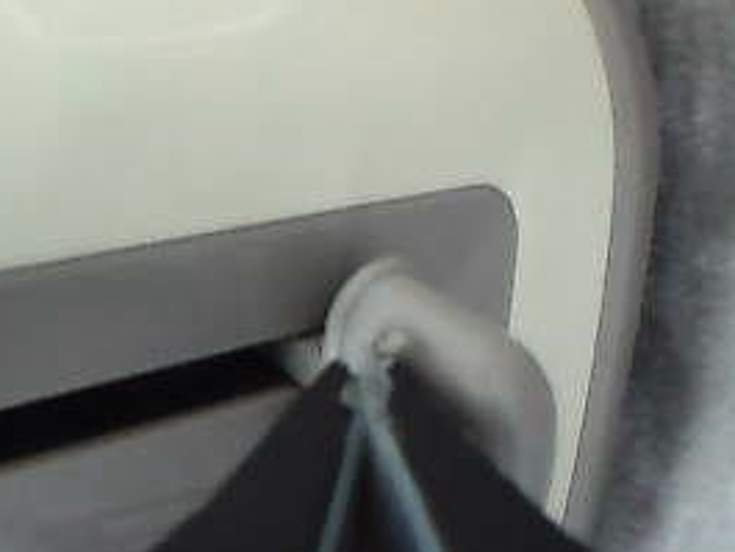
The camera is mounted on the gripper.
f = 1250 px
Input: Can you tell how far the knob at (411, 331) is from the camera?
Output: 140 mm.
Input: Distance of the surface at (95, 234) from the lens?
Output: 127 mm.
Input: So how far away from us is the surface at (128, 165) in this picture?
Output: 130 mm.
Input: I'd like the distance from the camera to the surface at (184, 153).
Output: 134 mm.
Input: am i right that the surface at (603, 81) is further from camera than the surface at (323, 181)
Output: Yep.
Input: What's the distance to the surface at (730, 209) from the camera position?
Output: 184 mm.
Input: From where this photo was taken, how far away is the surface at (719, 475)?
Output: 195 mm.
